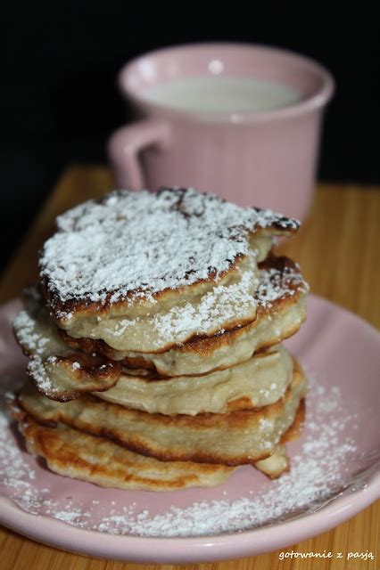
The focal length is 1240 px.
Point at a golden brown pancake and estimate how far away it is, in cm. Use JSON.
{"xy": [177, 430], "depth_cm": 38.3}
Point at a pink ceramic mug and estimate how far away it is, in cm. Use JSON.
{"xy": [224, 137], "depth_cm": 51.6}
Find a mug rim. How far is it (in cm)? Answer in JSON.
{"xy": [235, 117], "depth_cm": 50.8}
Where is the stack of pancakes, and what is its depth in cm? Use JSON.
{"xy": [161, 343], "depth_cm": 36.4}
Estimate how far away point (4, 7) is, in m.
0.72
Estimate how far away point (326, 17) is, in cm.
68.9
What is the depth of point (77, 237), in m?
0.40
